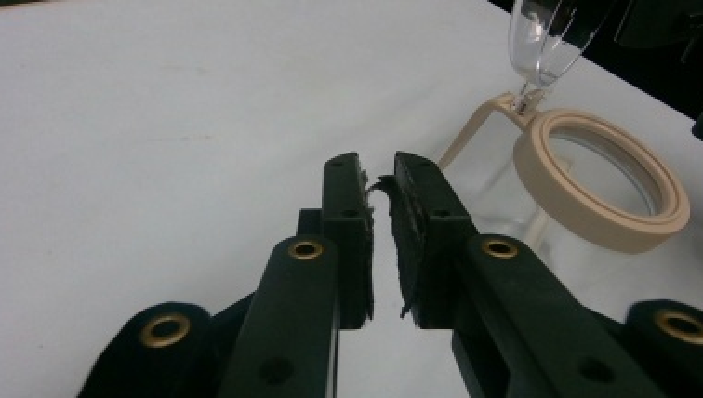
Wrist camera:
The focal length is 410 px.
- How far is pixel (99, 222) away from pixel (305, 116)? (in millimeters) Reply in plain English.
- It comes to 153 mm.
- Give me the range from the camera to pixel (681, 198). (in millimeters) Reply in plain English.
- 193 mm from the camera.
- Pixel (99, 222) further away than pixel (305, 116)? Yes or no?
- no
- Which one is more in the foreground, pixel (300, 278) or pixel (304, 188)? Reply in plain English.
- Looks like pixel (300, 278).
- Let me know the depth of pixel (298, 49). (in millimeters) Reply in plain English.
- About 355 mm from the camera.
